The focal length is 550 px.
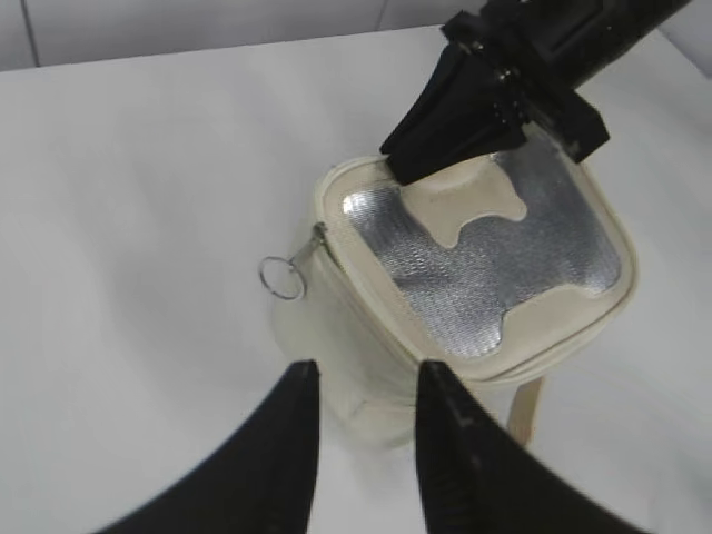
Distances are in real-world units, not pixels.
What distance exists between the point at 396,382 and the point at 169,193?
24.7 cm

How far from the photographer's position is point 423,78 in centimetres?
57.2

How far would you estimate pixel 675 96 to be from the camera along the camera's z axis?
0.678 metres

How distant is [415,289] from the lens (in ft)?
0.869

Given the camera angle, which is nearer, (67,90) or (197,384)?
(197,384)

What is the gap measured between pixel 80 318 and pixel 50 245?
0.193ft

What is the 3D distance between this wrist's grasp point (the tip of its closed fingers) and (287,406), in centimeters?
3.1

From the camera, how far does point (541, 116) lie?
0.259 meters

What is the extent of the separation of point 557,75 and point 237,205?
255 millimetres

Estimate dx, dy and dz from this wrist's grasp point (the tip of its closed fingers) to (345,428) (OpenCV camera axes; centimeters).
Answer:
(-0.9, 8.1, 23.4)

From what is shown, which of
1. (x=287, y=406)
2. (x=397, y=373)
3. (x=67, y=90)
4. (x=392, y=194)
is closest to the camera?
(x=287, y=406)

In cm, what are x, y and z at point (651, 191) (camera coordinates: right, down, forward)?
(30.3, -5.9, 56.6)

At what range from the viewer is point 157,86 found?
470 mm

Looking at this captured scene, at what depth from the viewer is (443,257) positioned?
28.1 centimetres

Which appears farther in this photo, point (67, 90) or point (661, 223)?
point (661, 223)

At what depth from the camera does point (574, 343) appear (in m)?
0.280

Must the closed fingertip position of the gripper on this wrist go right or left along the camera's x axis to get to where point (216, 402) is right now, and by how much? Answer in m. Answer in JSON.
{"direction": "left", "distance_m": 0.090}

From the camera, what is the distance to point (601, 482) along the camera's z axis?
382 mm

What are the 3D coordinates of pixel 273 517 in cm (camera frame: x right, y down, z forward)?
(-1.0, 3.2, 6.7)

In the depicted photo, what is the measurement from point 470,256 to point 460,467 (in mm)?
215

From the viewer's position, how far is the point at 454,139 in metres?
0.280

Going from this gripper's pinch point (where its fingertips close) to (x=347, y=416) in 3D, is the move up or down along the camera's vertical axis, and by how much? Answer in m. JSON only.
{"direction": "down", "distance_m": 0.066}

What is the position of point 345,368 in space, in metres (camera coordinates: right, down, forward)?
(-0.006, 0.064, 0.293)

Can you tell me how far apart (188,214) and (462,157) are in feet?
0.726

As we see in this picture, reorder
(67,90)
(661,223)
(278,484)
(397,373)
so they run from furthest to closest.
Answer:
1. (661,223)
2. (67,90)
3. (397,373)
4. (278,484)

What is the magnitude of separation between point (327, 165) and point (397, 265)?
0.734ft

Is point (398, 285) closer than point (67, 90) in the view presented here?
Yes
